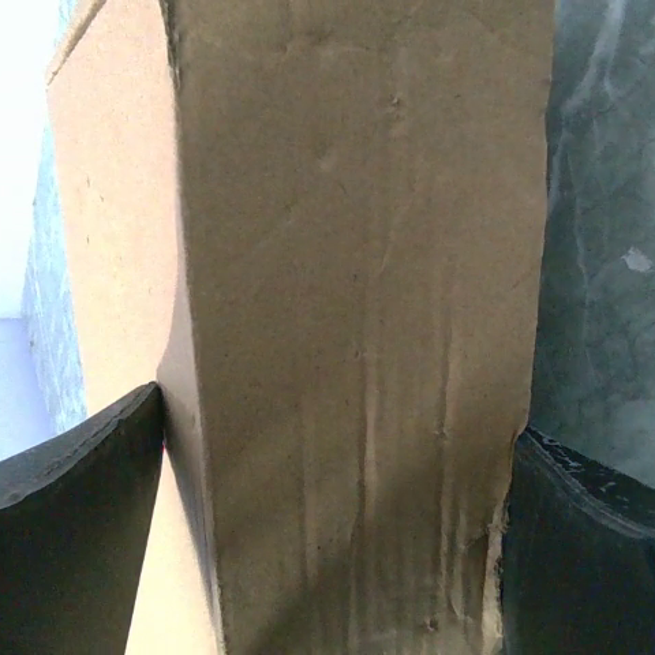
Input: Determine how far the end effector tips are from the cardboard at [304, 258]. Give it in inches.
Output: 3 inches.
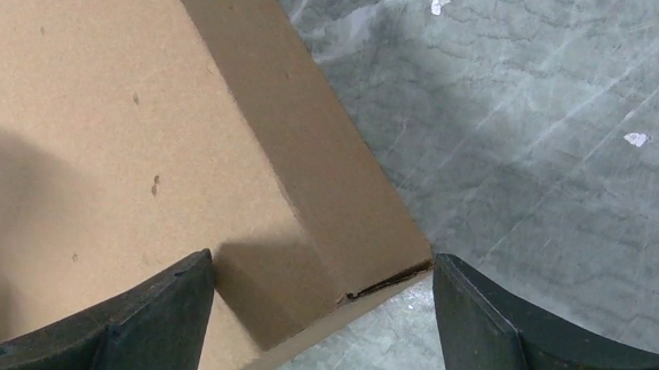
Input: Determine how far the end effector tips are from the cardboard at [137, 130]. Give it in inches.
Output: 3 inches.
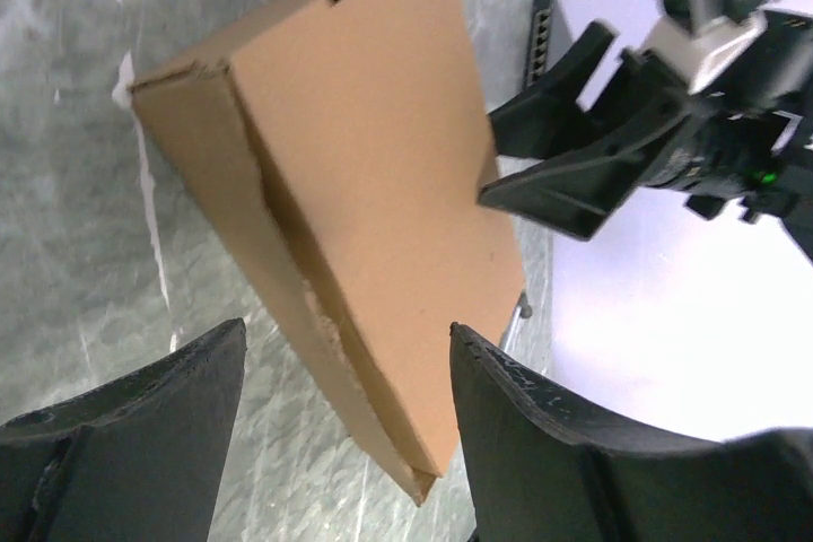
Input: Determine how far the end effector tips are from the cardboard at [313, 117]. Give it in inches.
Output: 3 inches.
